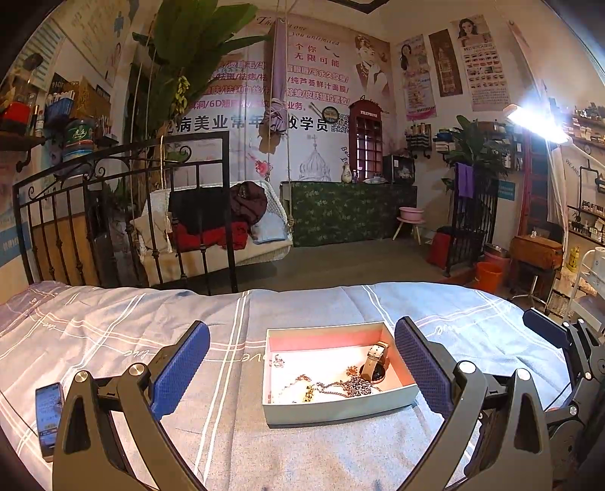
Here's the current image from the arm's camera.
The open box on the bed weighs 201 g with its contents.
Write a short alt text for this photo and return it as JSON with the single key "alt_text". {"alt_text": "A robot gripper's view of an open box of jewelry on a pale blue sheet, with a cluttered room behind it."}
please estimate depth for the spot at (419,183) 300.0 centimetres
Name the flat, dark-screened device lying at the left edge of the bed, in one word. Phone
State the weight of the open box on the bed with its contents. 201 g
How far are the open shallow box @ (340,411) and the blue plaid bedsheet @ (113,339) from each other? 46.1 centimetres
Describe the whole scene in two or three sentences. Two gripper jaws with blue pads reach over a bed covered in a pale blue patterned sheet, where an open box holds a watch and some jewelry. Behind the bed is a cluttered room with a black metal railing, a cushioned seat piled with clothes, large green leaves and shelves of small items. Posters and a big banner with Chinese writing cover the walls, and a bright lamp shines on the right.
